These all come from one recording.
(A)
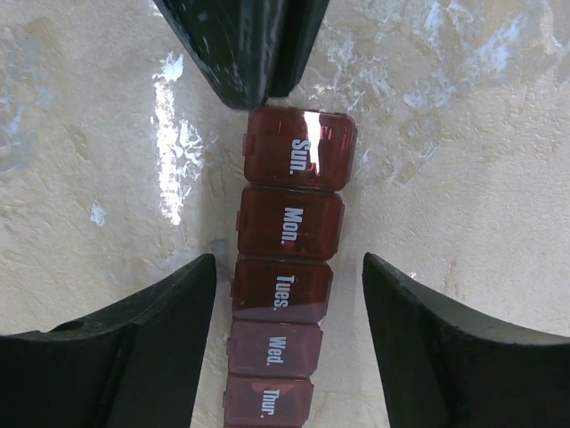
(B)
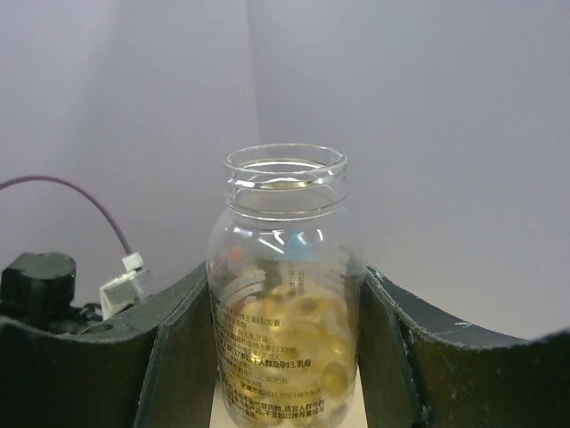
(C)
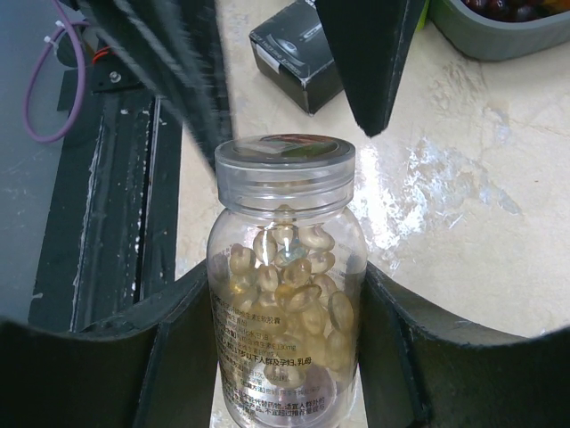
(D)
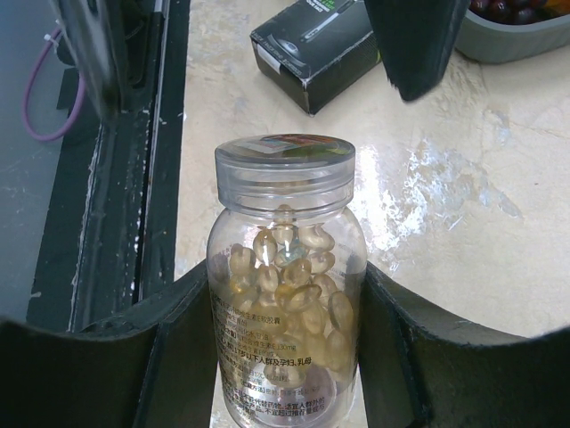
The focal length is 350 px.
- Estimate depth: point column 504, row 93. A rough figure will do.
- 0.37 metres
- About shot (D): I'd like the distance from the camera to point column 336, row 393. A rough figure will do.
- 0.11 metres
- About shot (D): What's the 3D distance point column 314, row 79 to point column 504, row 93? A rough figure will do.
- 0.21 metres
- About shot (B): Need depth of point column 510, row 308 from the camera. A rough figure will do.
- 0.60 metres
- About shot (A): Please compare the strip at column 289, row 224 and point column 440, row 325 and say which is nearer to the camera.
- point column 440, row 325
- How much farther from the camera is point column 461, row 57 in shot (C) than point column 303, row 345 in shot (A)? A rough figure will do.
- 0.24 metres
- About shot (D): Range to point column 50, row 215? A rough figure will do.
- 0.39 metres
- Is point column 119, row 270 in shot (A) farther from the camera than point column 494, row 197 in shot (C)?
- no
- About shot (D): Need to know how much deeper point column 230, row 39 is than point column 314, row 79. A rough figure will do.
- 0.10 metres
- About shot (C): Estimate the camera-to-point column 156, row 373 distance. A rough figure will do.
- 0.07 metres
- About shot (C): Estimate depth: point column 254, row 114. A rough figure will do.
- 0.41 metres
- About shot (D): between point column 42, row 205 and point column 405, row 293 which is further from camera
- point column 42, row 205
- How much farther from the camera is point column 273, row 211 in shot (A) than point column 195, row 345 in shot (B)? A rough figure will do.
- 0.04 metres
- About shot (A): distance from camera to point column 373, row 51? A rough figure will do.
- 0.14 metres
